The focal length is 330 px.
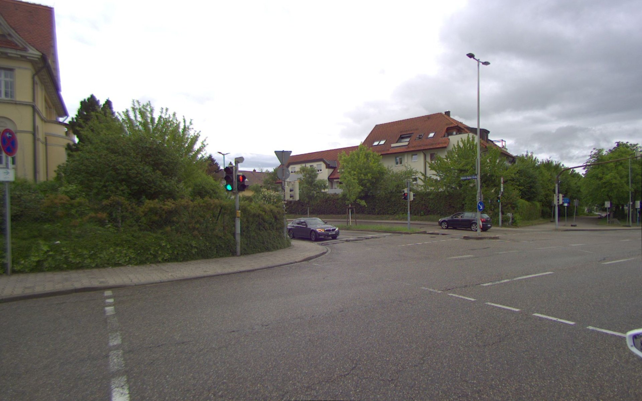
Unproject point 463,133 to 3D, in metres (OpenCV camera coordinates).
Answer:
(17.09, -8.12, 40.21)

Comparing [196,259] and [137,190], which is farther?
[137,190]

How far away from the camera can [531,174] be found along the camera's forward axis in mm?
39833

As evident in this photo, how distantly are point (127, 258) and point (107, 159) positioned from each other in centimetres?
294

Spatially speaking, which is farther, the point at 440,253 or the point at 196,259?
the point at 440,253

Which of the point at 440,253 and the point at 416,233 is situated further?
the point at 416,233

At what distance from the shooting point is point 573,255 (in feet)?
35.9

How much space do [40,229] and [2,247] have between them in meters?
0.90

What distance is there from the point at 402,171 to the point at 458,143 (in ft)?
25.0

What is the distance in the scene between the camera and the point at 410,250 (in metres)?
12.6

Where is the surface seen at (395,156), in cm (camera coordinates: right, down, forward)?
(1097, -674, 5019)

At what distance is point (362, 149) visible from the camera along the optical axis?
142ft

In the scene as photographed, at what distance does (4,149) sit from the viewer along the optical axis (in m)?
7.01

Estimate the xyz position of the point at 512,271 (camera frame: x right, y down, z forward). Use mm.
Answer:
(4693, 1632, 8196)

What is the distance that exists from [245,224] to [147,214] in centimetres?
340

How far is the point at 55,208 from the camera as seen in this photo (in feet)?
25.8

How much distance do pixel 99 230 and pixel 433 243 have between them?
12.8 m

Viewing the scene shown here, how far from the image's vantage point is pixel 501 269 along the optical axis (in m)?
8.32

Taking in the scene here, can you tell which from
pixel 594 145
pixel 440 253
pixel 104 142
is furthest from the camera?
pixel 594 145

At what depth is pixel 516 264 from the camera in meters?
9.12

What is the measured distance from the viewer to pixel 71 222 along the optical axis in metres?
7.98

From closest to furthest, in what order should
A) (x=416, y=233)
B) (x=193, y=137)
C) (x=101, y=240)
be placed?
1. (x=101, y=240)
2. (x=193, y=137)
3. (x=416, y=233)

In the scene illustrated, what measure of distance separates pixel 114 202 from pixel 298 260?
5544 mm
